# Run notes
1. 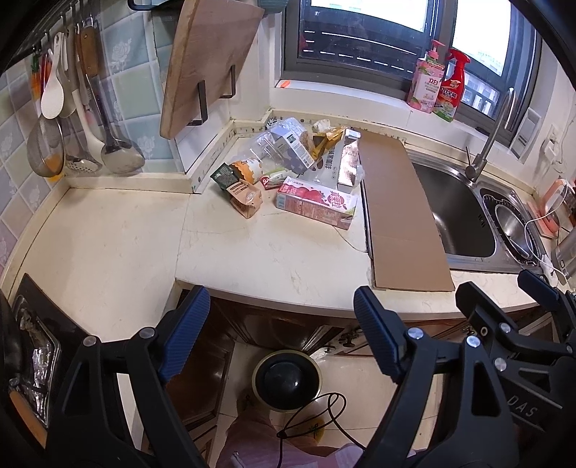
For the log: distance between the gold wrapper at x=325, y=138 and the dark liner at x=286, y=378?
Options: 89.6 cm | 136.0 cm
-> 89.6 cm
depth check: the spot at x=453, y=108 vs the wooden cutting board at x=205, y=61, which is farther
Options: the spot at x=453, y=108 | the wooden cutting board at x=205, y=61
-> the spot at x=453, y=108
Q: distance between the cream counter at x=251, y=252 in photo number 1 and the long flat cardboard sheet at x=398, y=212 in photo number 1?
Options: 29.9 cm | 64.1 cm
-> 29.9 cm
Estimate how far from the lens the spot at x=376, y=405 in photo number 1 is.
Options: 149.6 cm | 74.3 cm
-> 74.3 cm
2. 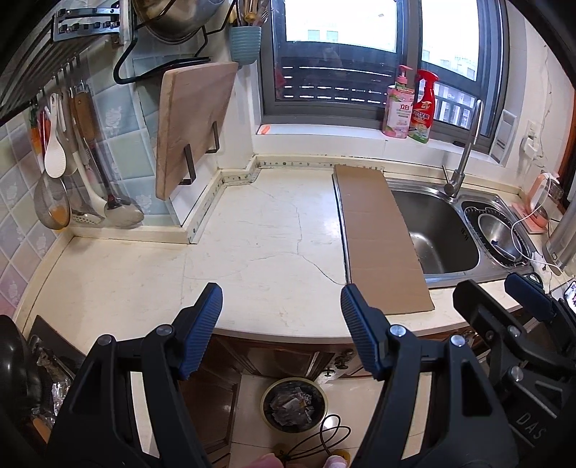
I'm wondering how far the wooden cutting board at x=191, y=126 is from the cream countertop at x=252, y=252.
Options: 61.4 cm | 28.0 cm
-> 28.0 cm
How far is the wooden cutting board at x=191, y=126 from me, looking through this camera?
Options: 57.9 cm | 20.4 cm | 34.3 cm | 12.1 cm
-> 34.3 cm
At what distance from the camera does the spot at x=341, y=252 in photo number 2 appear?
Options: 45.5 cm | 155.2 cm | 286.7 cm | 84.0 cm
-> 45.5 cm
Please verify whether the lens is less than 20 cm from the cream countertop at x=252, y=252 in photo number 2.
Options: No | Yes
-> No
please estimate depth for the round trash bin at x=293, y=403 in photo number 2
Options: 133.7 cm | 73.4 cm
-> 73.4 cm
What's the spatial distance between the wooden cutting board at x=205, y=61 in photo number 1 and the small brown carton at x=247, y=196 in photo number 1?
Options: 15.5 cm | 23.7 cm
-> 23.7 cm
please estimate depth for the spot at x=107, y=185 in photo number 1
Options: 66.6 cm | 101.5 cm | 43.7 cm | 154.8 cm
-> 43.7 cm
